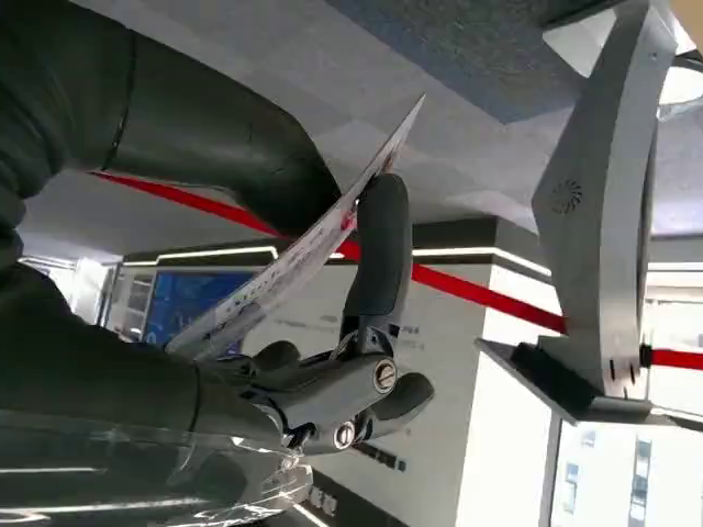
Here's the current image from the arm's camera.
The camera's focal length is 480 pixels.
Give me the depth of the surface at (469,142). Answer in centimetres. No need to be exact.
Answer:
218 cm
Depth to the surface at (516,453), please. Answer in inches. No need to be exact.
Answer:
128 in
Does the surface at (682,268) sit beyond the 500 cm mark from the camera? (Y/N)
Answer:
N
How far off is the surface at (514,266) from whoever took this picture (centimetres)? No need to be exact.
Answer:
328 cm
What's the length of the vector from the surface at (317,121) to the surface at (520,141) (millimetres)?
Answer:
922 mm
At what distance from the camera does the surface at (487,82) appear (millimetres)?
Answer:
1694 mm
